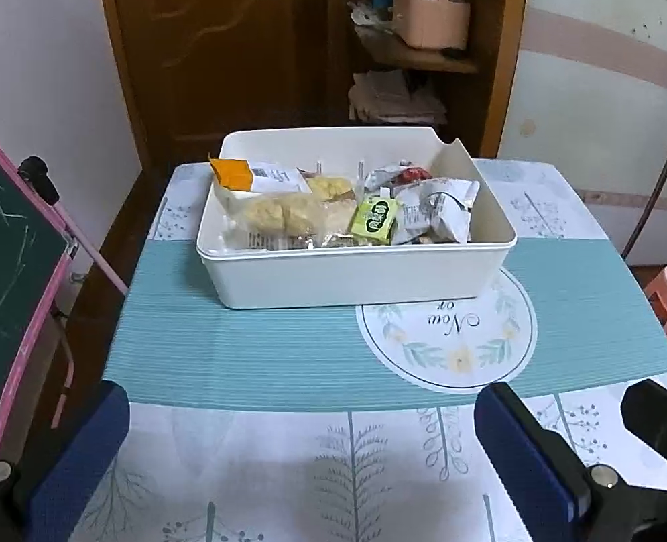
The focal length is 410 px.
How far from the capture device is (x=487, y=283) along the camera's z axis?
42.6cm

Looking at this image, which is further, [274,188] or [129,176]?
[129,176]

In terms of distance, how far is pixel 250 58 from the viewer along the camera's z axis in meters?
1.43

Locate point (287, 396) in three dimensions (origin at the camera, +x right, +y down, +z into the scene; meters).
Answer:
(-0.040, 0.113, 0.359)

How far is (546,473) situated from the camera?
0.233ft

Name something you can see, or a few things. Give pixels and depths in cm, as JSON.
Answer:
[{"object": "piled snacks", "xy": [340, 213], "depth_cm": 46.4}]

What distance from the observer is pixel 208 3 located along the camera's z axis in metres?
1.24

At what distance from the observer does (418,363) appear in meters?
0.39

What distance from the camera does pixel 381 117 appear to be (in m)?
1.22

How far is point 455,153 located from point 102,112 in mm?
1353

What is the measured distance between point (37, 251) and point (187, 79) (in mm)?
1148

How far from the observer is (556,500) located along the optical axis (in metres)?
0.07

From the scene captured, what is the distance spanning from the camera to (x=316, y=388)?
366 millimetres

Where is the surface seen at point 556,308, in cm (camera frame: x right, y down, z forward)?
(26.4, 4.4, 43.6)

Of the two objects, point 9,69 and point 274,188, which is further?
point 9,69

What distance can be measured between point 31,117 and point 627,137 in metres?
1.79

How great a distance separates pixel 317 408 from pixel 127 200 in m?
1.53

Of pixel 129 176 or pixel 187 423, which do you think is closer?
pixel 187 423
